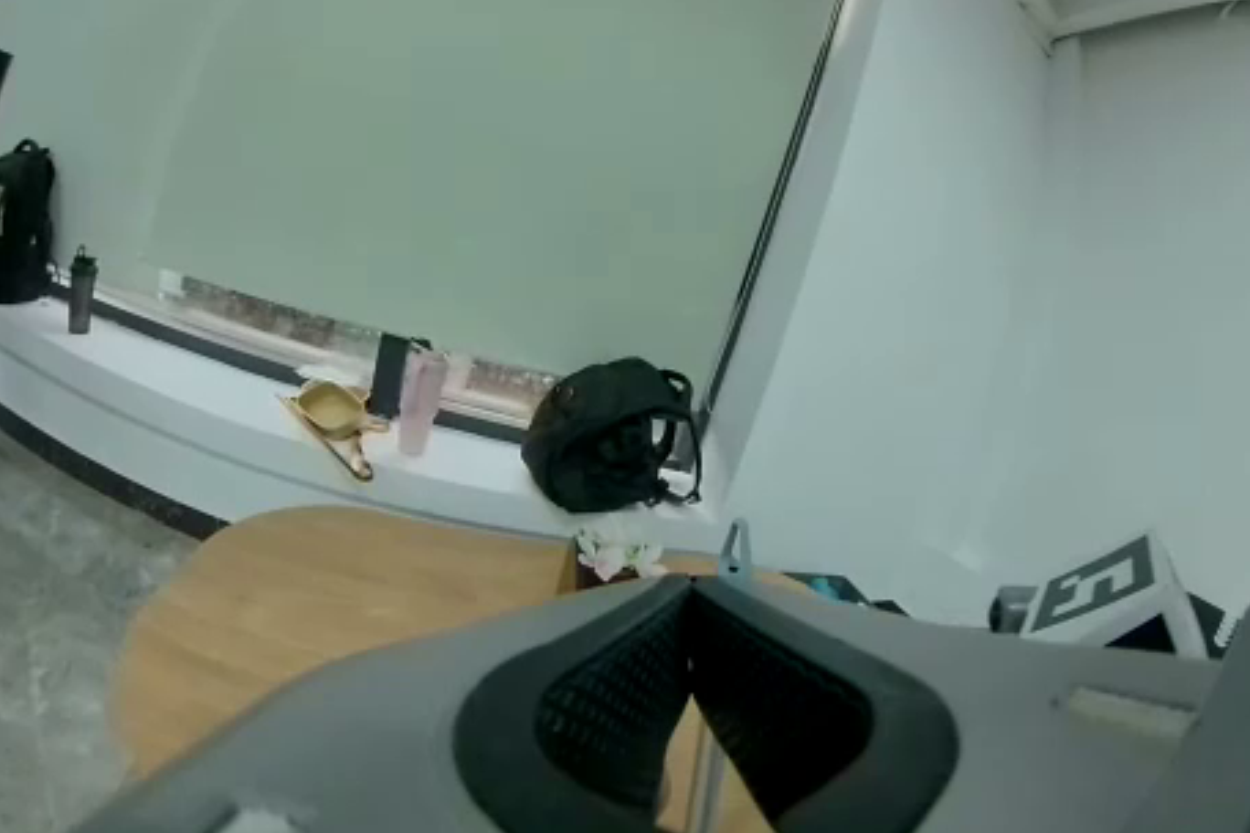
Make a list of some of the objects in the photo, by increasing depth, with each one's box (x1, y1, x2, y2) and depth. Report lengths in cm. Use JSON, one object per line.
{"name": "beige dustpan", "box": [280, 381, 389, 482], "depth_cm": 80.5}
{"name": "pink bottle", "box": [397, 348, 450, 458], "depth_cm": 82.0}
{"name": "black backpack", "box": [521, 359, 702, 512], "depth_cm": 87.8}

